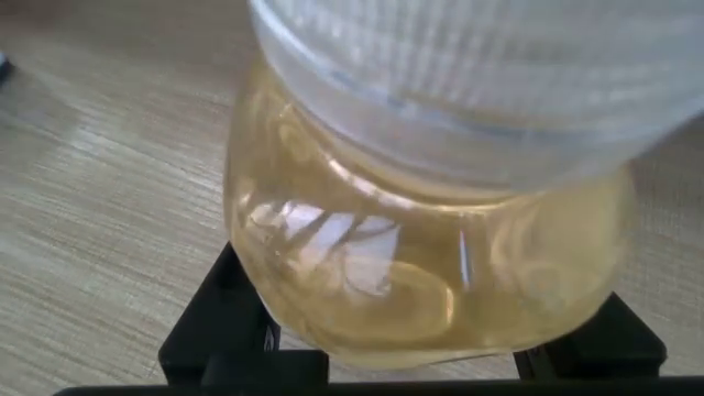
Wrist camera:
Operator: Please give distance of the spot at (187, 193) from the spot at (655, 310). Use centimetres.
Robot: 27.1 centimetres
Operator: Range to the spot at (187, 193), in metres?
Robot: 0.219 metres
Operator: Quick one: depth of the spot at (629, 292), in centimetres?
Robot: 19.5 centimetres
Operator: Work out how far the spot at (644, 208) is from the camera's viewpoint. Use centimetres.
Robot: 21.3 centimetres
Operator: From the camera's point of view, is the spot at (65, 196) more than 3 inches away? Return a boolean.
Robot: true
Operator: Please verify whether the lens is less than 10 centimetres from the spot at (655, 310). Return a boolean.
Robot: false
